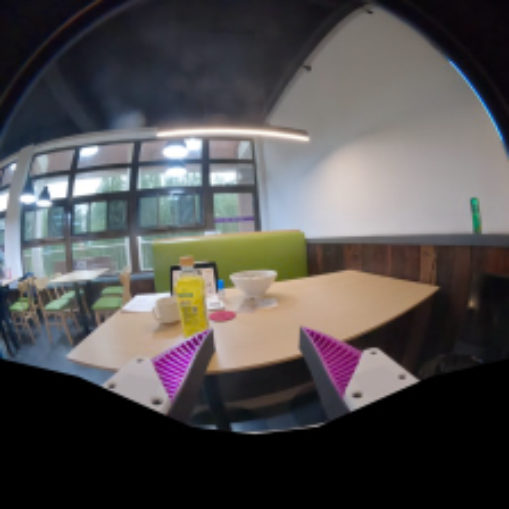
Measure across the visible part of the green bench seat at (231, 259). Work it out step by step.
Real size ≈ 128.4 cm
Edges: (155, 267), (305, 253)
Size in the image = √((305 − 155)² + (267 − 253)²) = 151 px
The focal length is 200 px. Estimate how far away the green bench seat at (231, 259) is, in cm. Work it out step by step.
Depth = focal length × real size ÷ size in the image = 200 × 128.4 ÷ 151 = 170.1 cm
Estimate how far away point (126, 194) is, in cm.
275.7
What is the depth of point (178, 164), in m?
2.364
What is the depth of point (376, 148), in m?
1.096
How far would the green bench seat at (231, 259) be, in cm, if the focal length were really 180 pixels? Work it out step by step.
Depth = focal length × real size ÷ size in the image = 180 × 128.4 ÷ 151 = 153.1 cm
